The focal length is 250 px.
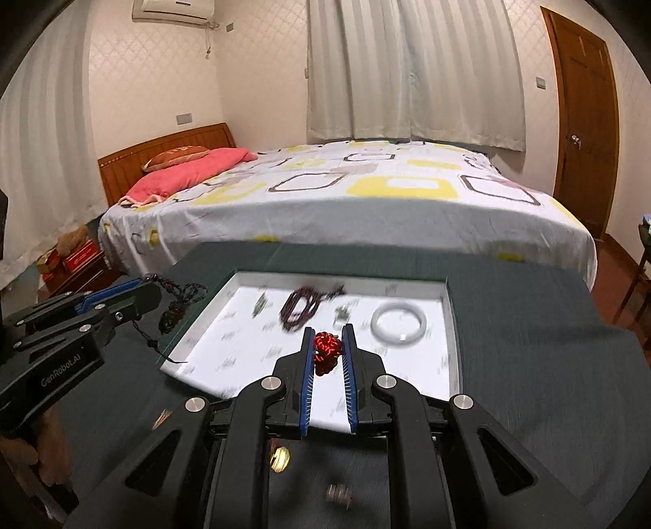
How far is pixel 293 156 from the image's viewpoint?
133.8 cm

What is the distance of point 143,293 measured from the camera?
4.90 inches

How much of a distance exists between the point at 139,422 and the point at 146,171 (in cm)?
158.0

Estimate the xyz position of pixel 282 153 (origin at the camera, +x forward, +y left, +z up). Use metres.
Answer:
(1.619, 0.331, 0.856)

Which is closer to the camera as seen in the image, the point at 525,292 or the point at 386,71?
the point at 525,292

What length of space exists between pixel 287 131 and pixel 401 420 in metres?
2.160

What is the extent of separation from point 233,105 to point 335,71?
0.993 m

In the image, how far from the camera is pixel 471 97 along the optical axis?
3.786 ft

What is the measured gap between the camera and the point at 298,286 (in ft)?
1.200

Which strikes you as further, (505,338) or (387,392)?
(505,338)

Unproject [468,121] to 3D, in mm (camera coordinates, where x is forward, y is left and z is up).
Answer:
(1256, -939, 1017)

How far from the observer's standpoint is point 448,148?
1.274 metres

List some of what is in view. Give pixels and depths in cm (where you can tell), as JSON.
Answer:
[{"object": "red knotted ornament", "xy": [326, 351], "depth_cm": 12.3}, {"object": "white bangle", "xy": [400, 322]}, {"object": "dark red bead string", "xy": [301, 309]}, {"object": "pendant", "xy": [173, 315]}, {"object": "dark green cloth", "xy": [529, 346], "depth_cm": 21.8}]

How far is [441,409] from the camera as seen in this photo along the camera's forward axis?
68 millimetres

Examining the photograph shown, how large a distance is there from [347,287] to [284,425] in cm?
28.4

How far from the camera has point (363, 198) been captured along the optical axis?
1.641ft

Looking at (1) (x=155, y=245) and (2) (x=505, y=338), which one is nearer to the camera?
(2) (x=505, y=338)

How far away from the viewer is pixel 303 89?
1567mm
